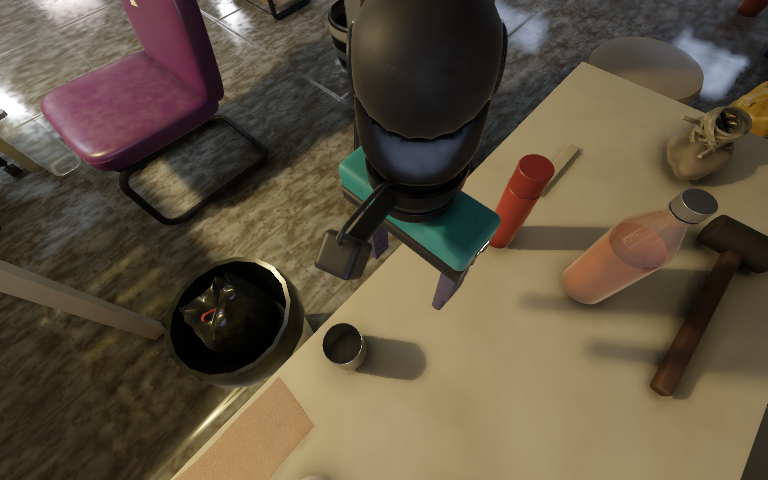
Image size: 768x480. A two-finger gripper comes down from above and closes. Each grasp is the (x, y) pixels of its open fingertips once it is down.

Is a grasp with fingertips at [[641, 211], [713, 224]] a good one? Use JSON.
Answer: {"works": true}

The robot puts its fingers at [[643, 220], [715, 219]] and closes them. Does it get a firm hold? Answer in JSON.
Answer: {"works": true}

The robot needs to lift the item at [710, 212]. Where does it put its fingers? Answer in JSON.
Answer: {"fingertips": [[654, 199], [700, 236]]}

